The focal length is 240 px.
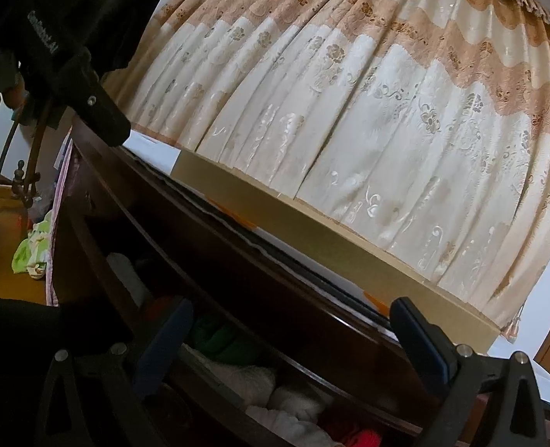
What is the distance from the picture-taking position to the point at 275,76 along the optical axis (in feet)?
2.504

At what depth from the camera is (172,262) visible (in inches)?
7.07

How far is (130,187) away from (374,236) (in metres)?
0.632

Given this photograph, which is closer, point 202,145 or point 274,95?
point 274,95

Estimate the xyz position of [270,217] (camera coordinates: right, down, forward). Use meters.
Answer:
(-0.003, -0.004, 0.161)

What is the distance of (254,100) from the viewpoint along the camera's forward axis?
0.804m

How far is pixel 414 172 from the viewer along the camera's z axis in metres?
0.609

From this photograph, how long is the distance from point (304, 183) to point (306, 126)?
192mm

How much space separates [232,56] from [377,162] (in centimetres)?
72.4

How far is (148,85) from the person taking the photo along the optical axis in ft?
3.402

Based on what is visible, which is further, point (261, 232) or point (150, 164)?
point (150, 164)

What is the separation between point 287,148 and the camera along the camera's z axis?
76.4 centimetres

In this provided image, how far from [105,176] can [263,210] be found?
224mm

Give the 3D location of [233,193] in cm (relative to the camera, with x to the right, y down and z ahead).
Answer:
(-3.1, -2.2, 17.2)

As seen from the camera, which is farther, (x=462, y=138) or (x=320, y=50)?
(x=320, y=50)

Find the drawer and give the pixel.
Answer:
(218,381)

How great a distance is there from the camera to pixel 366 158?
66.8 cm

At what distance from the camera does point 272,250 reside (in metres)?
0.148
